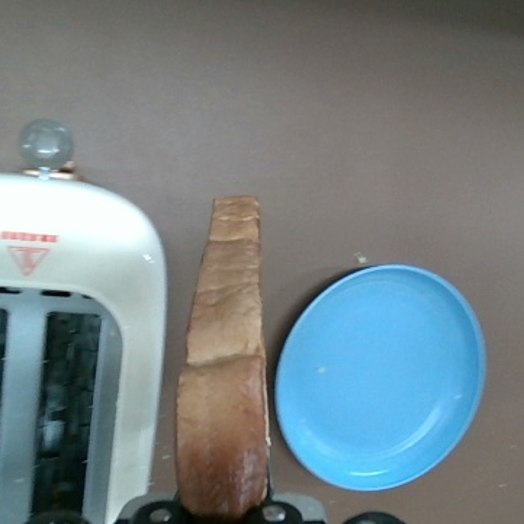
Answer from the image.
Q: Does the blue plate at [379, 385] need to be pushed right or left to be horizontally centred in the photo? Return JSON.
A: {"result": "left"}
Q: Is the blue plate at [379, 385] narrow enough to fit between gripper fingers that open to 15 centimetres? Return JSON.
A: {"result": false}
